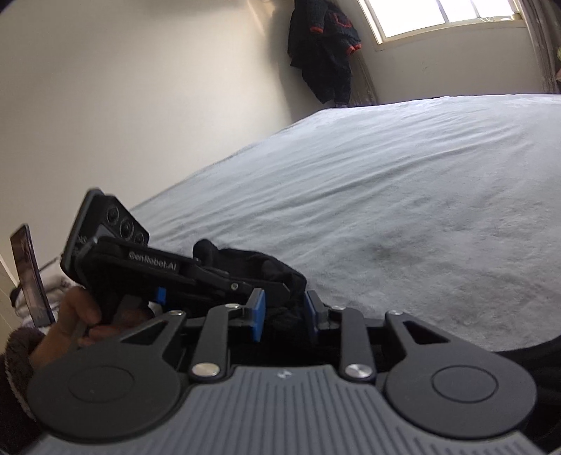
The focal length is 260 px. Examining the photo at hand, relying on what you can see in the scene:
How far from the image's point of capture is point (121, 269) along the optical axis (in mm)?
159

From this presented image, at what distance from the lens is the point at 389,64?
178.1cm

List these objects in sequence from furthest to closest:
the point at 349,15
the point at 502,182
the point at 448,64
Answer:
the point at 349,15 > the point at 448,64 > the point at 502,182

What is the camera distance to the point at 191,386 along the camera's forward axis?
5.1 centimetres

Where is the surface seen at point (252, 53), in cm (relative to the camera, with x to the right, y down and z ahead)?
(-24.4, -150.0, 179.2)

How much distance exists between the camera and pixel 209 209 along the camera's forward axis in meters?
0.534

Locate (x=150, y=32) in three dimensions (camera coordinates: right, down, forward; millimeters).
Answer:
(-941, -1442, 1270)

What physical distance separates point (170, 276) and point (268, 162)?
2.070 ft

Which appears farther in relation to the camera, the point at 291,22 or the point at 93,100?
the point at 291,22

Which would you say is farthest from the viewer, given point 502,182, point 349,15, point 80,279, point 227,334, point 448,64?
point 349,15

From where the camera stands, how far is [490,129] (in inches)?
14.53

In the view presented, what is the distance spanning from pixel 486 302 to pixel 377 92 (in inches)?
96.59

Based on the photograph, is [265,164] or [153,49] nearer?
[265,164]

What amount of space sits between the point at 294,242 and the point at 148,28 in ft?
6.619

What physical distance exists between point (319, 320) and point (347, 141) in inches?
24.37

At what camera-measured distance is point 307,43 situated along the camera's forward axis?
5.798 feet

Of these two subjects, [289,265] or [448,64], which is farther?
[448,64]

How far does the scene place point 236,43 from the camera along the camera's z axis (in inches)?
66.54

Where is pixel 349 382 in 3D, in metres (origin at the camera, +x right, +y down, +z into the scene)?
(0.016, 0.035, 0.053)

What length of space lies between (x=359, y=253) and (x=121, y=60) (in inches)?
75.26

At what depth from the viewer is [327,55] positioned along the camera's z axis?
1757 mm

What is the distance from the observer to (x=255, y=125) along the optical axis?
1.918 metres

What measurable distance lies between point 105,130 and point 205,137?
71.4 cm
